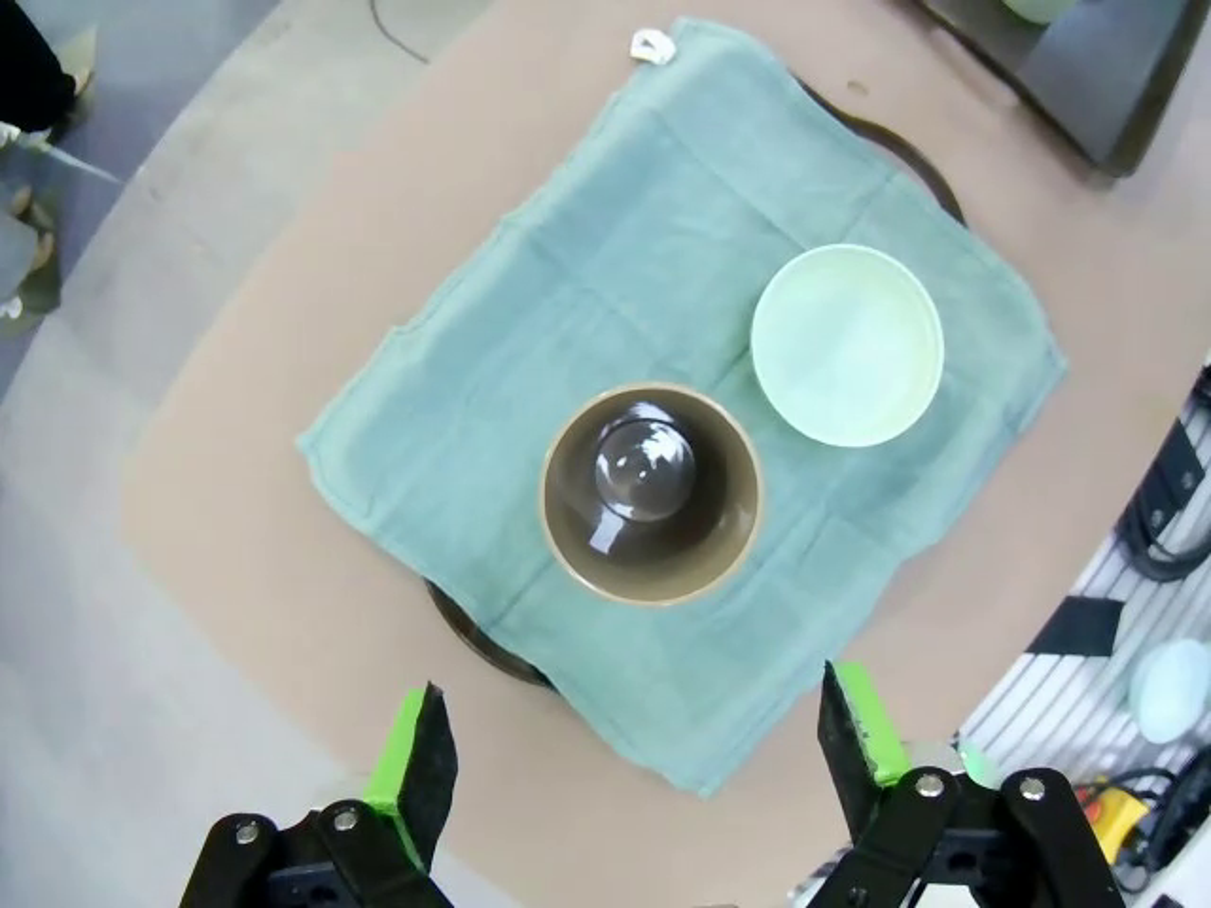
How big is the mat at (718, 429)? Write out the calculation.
Physical size ≈ 32.9 cm
Endpoints: (494, 230), (889, 581)
Apparent size = √((889 - 494)² + (581 - 230)²) = 528 px
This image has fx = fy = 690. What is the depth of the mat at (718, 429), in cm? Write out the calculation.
Distance = focal length · physical size / apparent size = 690 · 32.9 / 528 = 43.0 cm
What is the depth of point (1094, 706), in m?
0.560
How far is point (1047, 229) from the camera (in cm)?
40.6
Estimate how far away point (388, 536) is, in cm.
40.1
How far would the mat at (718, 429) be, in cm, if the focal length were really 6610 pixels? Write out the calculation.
Distance = focal length · physical size / apparent size = 6610 · 32.9 / 528 = 411.9 cm
